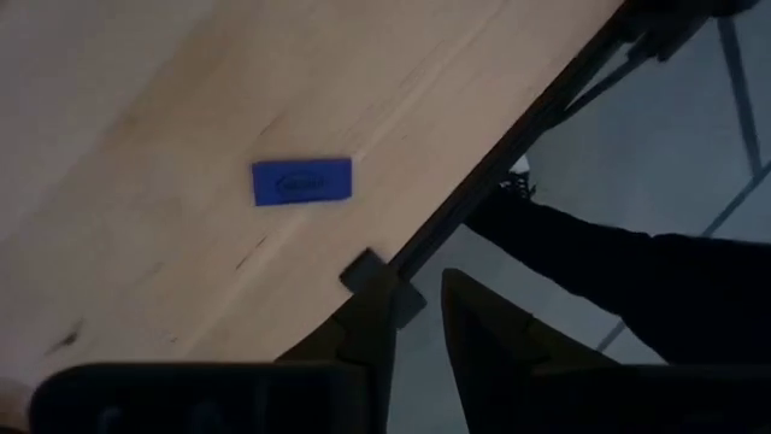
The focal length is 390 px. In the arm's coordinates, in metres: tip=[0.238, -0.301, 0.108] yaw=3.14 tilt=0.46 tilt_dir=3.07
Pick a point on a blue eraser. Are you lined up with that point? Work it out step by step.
Blue eraser: pixel (311, 180)
Spot straight below the gripper: (317, 189)
Offset right in the picture ≈ -0.002 m
Offset up in the picture ≈ 0.005 m
Picture right, in the arm's axes = (cos(yaw), sin(yaw)) = (cos(3.14), sin(3.14)) = (-1.000, 0.002)
Picture up, in the arm's axes = (-sin(yaw), cos(yaw)) = (-0.002, -1.000)
Move = offset right · picture right + offset up · picture up = -0.002 · (-1.000, 0.002) + 0.005 · (-0.002, -1.000) = (0.002, -0.005) m
New position = tip + move = (0.238, -0.301) + (0.002, -0.005) = (0.240, -0.306) m
Distance to move = √(0.002² + (-0.005)²) = 0.005 m
Lined up (within 0.02 m)? 0.005 < 0.02, so yes
